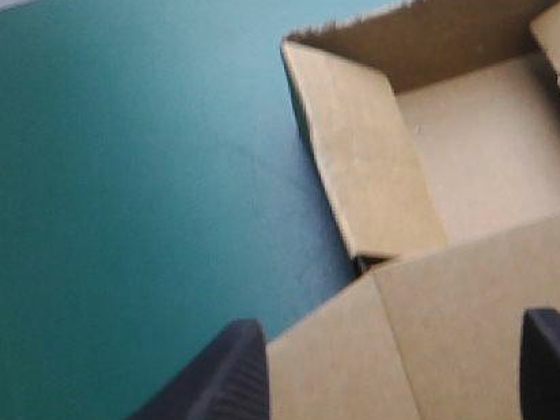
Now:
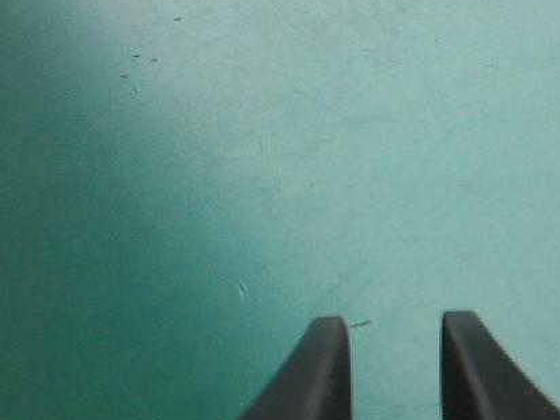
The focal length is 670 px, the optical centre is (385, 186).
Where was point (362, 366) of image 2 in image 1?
out of view
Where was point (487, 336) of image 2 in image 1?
on the gripper
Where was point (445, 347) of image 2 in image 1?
on the gripper
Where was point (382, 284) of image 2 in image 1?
out of view
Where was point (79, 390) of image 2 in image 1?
out of view
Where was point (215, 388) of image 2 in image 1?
out of view
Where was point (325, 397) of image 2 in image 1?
on the gripper
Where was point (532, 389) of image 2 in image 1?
on the gripper
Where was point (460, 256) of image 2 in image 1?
out of view
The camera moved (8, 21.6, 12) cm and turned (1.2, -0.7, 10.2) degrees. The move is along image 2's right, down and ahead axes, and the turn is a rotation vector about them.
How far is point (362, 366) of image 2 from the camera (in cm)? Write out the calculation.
Same point in image 1: out of view, so can't triangulate
Depth by eye ≈ 25.6 cm
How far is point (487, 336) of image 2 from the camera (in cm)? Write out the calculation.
Same point in image 1: it moves with the camera, so can't triangulate
Depth by eye ≈ 10.5 cm
